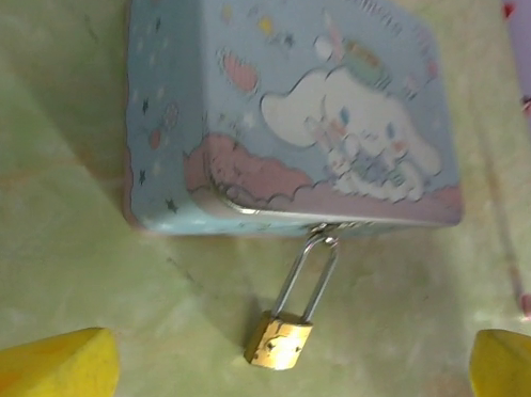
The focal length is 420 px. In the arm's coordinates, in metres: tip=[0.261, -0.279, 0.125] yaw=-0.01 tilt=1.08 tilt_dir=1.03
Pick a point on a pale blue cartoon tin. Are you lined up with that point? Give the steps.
Pale blue cartoon tin: at (286, 108)
Going straight down, the gripper lands at: (108, 331)
Offset right in the picture ~ 0.025 m
Offset up in the picture ~ 0.081 m
Picture right, in the arm's axes = (cos(yaw), sin(yaw)) = (cos(-0.01), sin(-0.01)) = (1.000, -0.010)
Picture up, in the arm's axes = (-sin(yaw), cos(yaw)) = (0.010, 1.000)
Move = offset right * picture right + offset up * picture up = 0.025 * (1.000, -0.010) + 0.081 * (0.010, 1.000) = (0.026, 0.081) m
Target = tip + move = (0.261, -0.279) + (0.026, 0.081) = (0.287, -0.198) m
Distance to move = sqrt(0.026**2 + 0.081**2) = 0.085 m
Lined up (within 0.02 m)? 0.085 >= 0.02, so no
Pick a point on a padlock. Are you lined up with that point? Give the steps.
Padlock: at (278, 342)
Going straight down, the gripper lands at: (108, 331)
Offset right in the picture ~ 0.075 m
Offset up in the picture ~ -0.003 m
Picture right, in the arm's axes = (cos(yaw), sin(yaw)) = (cos(-0.01), sin(-0.01)) = (1.000, -0.010)
Picture up, in the arm's axes = (-sin(yaw), cos(yaw)) = (0.010, 1.000)
Move = offset right * picture right + offset up * picture up = 0.075 * (1.000, -0.010) + (-0.003) * (0.010, 1.000) = (0.075, -0.004) m
Target = tip + move = (0.261, -0.279) + (0.075, -0.004) = (0.336, -0.283) m
Distance to move = sqrt(0.075**2 + (-0.004)**2) = 0.075 m
Lined up (within 0.02 m)? 0.075 >= 0.02, so no
